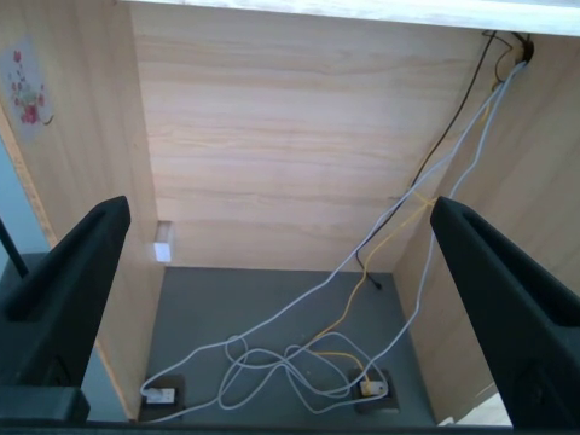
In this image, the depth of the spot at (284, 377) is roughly 102.8 centimeters.
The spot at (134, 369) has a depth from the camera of 82.6 centimeters.
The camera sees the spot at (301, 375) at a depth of 103.5 centimeters.
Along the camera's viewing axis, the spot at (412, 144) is 96.2 centimeters out.
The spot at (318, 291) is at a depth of 119.7 centimeters.
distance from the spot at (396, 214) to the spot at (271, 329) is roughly 45.7 centimeters
